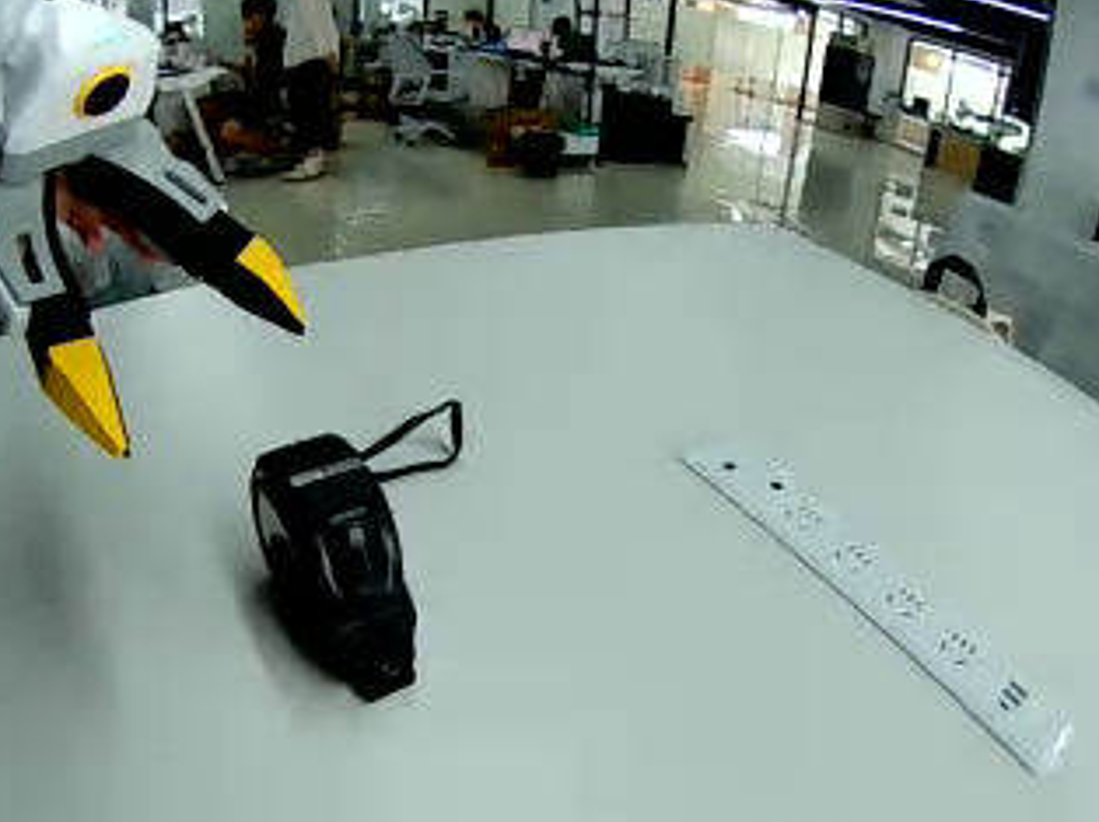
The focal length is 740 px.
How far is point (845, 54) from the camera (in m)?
4.499
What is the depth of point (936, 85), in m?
4.226
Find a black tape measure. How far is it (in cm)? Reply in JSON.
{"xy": [330, 540], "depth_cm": 28.0}
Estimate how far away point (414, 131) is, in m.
4.616
